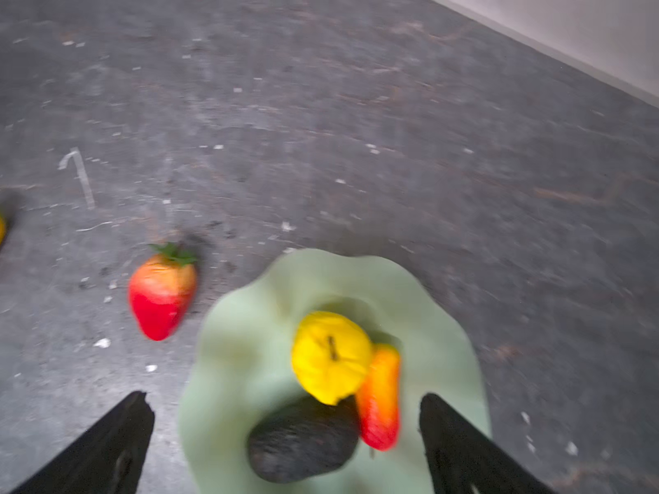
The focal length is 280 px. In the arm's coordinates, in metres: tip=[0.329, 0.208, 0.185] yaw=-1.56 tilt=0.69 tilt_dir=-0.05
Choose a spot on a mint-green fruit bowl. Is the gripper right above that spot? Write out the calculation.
Mint-green fruit bowl: pixel (243, 383)
Going straight down, the gripper lands at: (287, 349)
Error right in the picture ≈ -0.038 m
Error up in the picture ≈ -0.025 m
Picture right, in the arm's axes = (cos(yaw), sin(yaw)) = (cos(-1.56), sin(-1.56)) = (0.011, -1.000)
Picture up, in the arm's axes = (-sin(yaw), cos(yaw)) = (1.000, 0.011)
Move = error right · picture right + error up · picture up = -0.038 · (0.011, -1.000) + (-0.025) · (1.000, 0.011) = (-0.025, 0.038) m
Goal = tip + move = (0.329, 0.208) + (-0.025, 0.038) = (0.304, 0.246) m
Distance to move = √((-0.025)² + 0.038²) = 0.045 m
Lined up (within 0.02 m)? 0.045 ≥ 0.02, so no
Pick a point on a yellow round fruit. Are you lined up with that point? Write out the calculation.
Yellow round fruit: pixel (331, 348)
Going straight down, the gripper lands at: (287, 349)
Error right in the picture ≈ 0.031 m
Error up in the picture ≈ 0.007 m
Picture right, in the arm's axes = (cos(yaw), sin(yaw)) = (cos(-1.56), sin(-1.56)) = (0.011, -1.000)
Picture up, in the arm's axes = (-sin(yaw), cos(yaw)) = (1.000, 0.011)
Move = error right · picture right + error up · picture up = 0.031 · (0.011, -1.000) + 0.007 · (1.000, 0.011) = (0.007, -0.031) m
Goal = tip + move = (0.329, 0.208) + (0.007, -0.031) = (0.336, 0.177) m
Distance to move = √(0.007² + (-0.031)²) = 0.032 m
Lined up (within 0.02 m)? 0.032 ≥ 0.02, so no
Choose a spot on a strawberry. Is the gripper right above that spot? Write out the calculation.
Strawberry: pixel (161, 290)
Going straight down, the gripper lands at: (287, 349)
Error right in the picture ≈ -0.106 m
Error up in the picture ≈ 0.046 m
Picture right, in the arm's axes = (cos(yaw), sin(yaw)) = (cos(-1.56), sin(-1.56)) = (0.011, -1.000)
Picture up, in the arm's axes = (-sin(yaw), cos(yaw)) = (1.000, 0.011)
Move = error right · picture right + error up · picture up = -0.106 · (0.011, -1.000) + 0.046 · (1.000, 0.011) = (0.045, 0.107) m
Goal = tip + move = (0.329, 0.208) + (0.045, 0.107) = (0.374, 0.315) m
Distance to move = √(0.045² + 0.107²) = 0.116 m
Lined up (within 0.02 m)? 0.116 ≥ 0.02, so no
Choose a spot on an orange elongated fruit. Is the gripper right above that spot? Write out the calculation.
Orange elongated fruit: pixel (378, 393)
Going straight down, the gripper lands at: (287, 349)
Error right in the picture ≈ 0.070 m
Error up in the picture ≈ -0.027 m
Picture right, in the arm's axes = (cos(yaw), sin(yaw)) = (cos(-1.56), sin(-1.56)) = (0.011, -1.000)
Picture up, in the arm's axes = (-sin(yaw), cos(yaw)) = (1.000, 0.011)
Move = error right · picture right + error up · picture up = 0.070 · (0.011, -1.000) + (-0.027) · (1.000, 0.011) = (-0.026, -0.070) m
Goal = tip + move = (0.329, 0.208) + (-0.026, -0.070) = (0.303, 0.138) m
Distance to move = √((-0.026)² + (-0.070)²) = 0.075 m
Lined up (within 0.02 m)? 0.075 ≥ 0.02, so no
